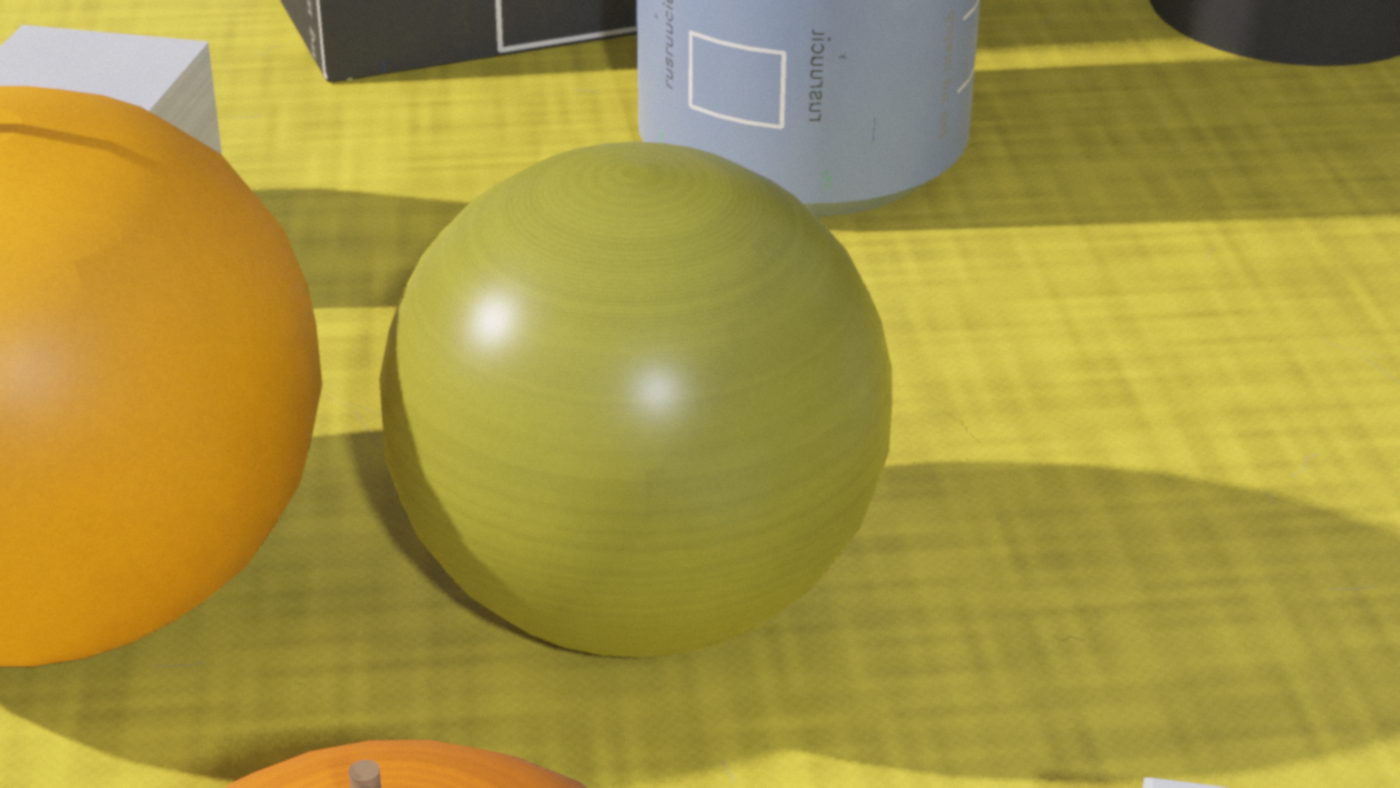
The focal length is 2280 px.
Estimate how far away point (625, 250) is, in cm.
26.9
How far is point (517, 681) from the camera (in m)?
0.302
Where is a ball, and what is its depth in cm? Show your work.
Pixel: (636, 399)
Edges: (521, 170), (751, 629)
Span in the image = √((751 - 521)² + (629 - 170)²) = 513 px
Physical span ≈ 6.4 cm
Depth = focal length · physical span / span in the image = 2280 · 6.4 / 513 = 28.4 cm
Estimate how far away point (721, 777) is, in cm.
28.7
